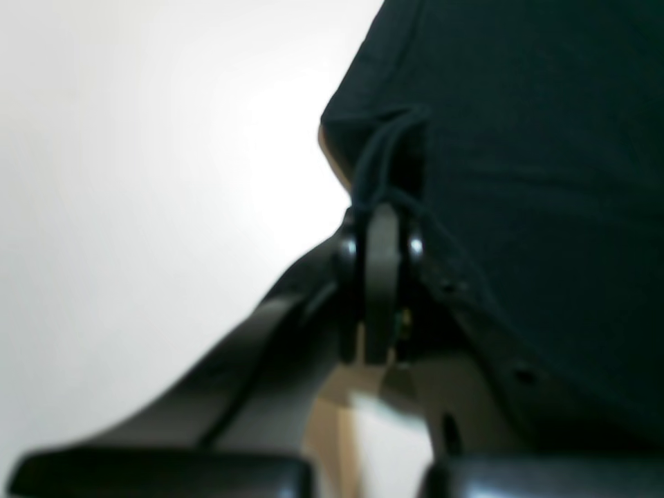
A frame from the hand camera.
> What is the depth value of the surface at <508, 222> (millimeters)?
186 millimeters from the camera.
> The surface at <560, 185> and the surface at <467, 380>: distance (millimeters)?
Just about 170 millimeters.
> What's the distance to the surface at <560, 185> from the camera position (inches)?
Roughly 7.6 inches from the viewpoint.
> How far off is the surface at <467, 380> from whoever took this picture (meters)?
0.067 meters from the camera.
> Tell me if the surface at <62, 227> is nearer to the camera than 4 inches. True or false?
False
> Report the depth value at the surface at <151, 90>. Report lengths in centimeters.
I'd say 20.1 centimeters.
